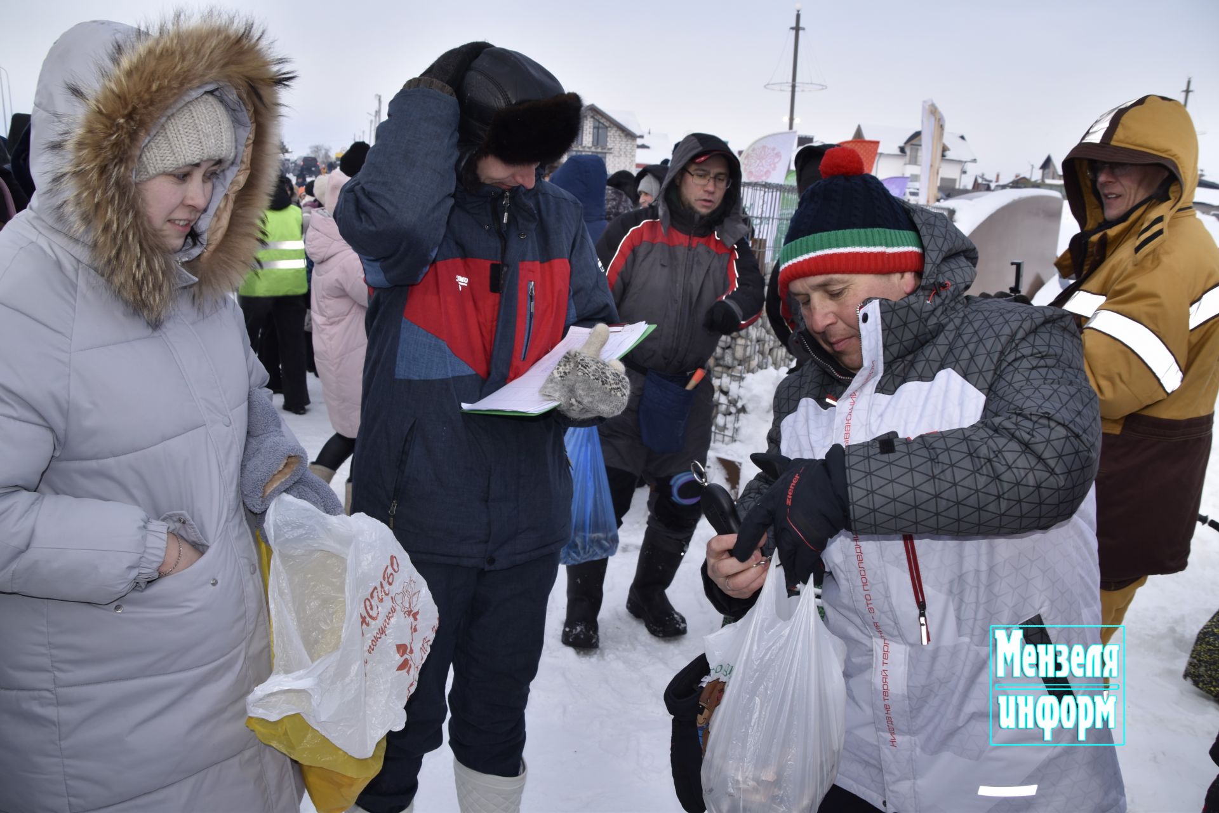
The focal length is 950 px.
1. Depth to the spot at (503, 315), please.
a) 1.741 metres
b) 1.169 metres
a
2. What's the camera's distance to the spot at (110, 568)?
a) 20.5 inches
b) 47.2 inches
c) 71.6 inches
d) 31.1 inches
b
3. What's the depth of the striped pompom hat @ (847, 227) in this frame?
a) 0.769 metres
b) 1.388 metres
b
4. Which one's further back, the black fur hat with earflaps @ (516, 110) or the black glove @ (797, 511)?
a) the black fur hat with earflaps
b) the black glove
a
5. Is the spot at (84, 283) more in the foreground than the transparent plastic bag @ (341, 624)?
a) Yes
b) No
a
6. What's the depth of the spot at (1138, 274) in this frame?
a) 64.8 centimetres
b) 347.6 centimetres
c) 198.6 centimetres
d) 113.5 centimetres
c
